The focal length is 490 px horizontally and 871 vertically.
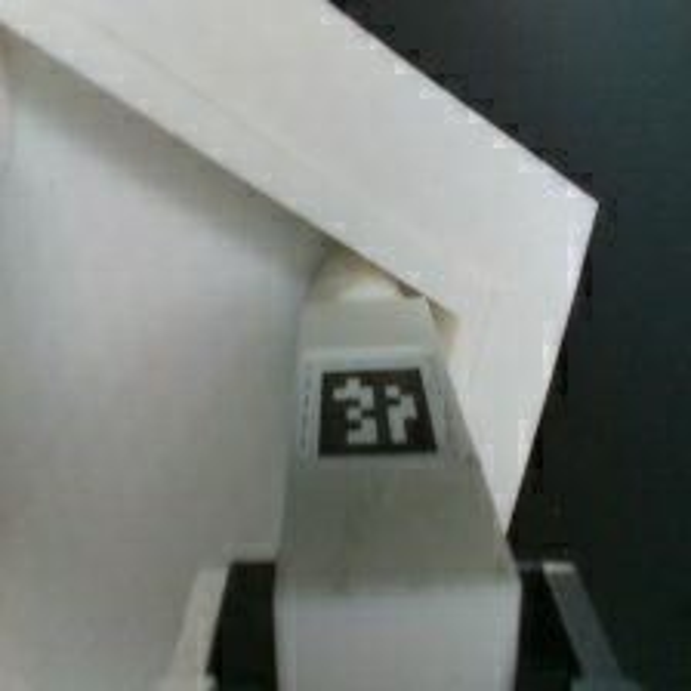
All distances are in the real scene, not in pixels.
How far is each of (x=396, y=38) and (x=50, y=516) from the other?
0.134m

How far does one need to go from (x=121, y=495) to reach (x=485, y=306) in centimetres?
11.5

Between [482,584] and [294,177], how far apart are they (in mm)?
72

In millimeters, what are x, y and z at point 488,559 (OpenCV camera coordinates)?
(18, 16, 64)

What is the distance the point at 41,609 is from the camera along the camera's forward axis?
15.8cm

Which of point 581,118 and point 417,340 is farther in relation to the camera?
point 581,118

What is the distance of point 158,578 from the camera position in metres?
0.161

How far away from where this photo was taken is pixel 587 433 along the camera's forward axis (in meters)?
0.169

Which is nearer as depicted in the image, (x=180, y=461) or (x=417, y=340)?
(x=417, y=340)

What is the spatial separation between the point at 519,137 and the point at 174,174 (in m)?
0.102

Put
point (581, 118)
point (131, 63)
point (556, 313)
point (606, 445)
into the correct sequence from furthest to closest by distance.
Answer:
point (606, 445), point (581, 118), point (556, 313), point (131, 63)

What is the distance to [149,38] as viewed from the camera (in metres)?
0.107

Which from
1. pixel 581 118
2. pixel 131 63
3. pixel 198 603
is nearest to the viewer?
pixel 198 603

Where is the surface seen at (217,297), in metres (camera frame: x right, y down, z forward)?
(-0.040, -0.007, 0.146)

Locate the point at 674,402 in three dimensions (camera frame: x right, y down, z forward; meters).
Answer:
(0.113, 0.012, 0.170)

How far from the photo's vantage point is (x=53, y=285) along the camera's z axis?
0.461 feet

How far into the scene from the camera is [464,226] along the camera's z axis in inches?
4.78

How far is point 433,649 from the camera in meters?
0.063

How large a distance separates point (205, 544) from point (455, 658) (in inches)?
4.55

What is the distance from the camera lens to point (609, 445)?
17.1cm

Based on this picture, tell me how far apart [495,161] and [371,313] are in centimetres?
3.9

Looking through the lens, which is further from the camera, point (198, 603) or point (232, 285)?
point (232, 285)

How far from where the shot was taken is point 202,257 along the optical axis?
143 millimetres
